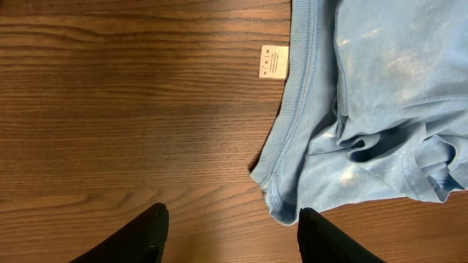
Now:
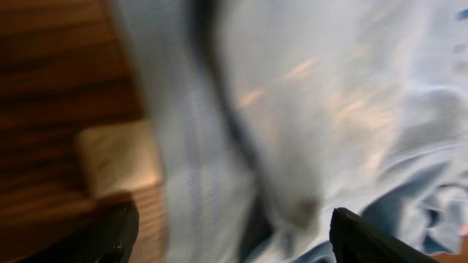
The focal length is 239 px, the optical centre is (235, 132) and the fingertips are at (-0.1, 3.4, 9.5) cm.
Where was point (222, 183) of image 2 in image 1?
[314, 88]
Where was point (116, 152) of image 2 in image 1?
[273, 59]
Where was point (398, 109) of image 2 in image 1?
[433, 67]
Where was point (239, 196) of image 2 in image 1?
[322, 99]
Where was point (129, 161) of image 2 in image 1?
[275, 65]
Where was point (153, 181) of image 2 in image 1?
[283, 78]
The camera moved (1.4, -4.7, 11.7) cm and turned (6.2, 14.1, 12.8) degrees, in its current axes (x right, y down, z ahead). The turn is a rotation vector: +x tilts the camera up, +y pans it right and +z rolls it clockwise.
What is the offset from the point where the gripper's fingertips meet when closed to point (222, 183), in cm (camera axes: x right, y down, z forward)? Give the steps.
Match in image 1: (314, 88)
Lens distortion: small
Without the rotation = (314, 88) rotated by (-6.2, -14.1, -12.8) degrees = (244, 107)
Shift in y = 107 − 183 = -76 px
Pixels from centre = 107 − 132 = -25 px
Depth = (focal length × move down − pixels from centre × move ahead) ÷ shift = (239 × (-4.7) − (-25) × 11.7) ÷ (-76) = (-1123.3 − (-292.5)) ÷ (-76) = -830.8 ÷ (-76) = 10.9 cm
Right of the camera = (x − centre x) × depth ÷ focal length = (222 − 235) × 10.9 ÷ 239 = -0.6 cm
Down from the camera = (y − centre y) × depth ÷ focal length = (183 − 132) × 10.9 ÷ 239 = 2.3 cm
From the fingertips = (right, down, depth) − fingertips = (-0.6, 2.3, 10.9) − (-0.1, 3.4, 9.5) = (-0.5, -1.1, 1.4) cm
Would closing now pinch that exact spot? no
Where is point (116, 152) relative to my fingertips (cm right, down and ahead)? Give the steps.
Match in image 1: (273, 59)
Lens distortion: small
Without the rotation = (273, 59) rotated by (-6.2, -14.1, -12.8) degrees = (200, 87)
Shift in x = 200 − 116 = 84 px
Pixels from centre = 200 − 235 = -35 px
Depth = (focal length × move right − pixels from centre × move ahead) ÷ shift = (239 × 1.4 − (-35) × 11.7) ÷ 84 = (334.6 − (-409.5)) ÷ 84 = 744.1 ÷ 84 = 8.9 cm
Right of the camera = (x − centre x) × depth ÷ focal length = (116 − 235) × 8.9 ÷ 239 = -4.4 cm
Down from the camera = (y − centre y) × depth ÷ focal length = (152 − 132) × 8.9 ÷ 239 = 0.7 cm
From the fingertips = (right, down, depth) − fingertips = (-4.4, 0.7, 8.9) − (-0.1, 3.4, 9.5) = (-4.3, -2.7, -0.6) cm
Would closing now pinch that exact spot? no
